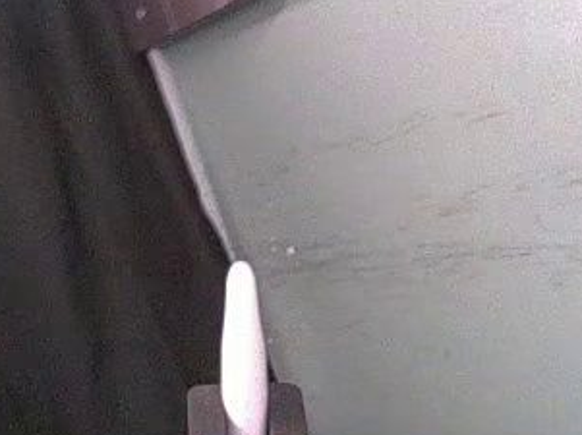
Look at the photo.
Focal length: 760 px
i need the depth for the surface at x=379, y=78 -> Roughly 78.0 cm
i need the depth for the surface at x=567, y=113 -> Roughly 68.5 cm
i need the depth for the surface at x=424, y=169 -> Roughly 78.6 cm
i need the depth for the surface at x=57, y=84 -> Roughly 90.3 cm
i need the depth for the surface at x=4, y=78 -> Roughly 87.2 cm
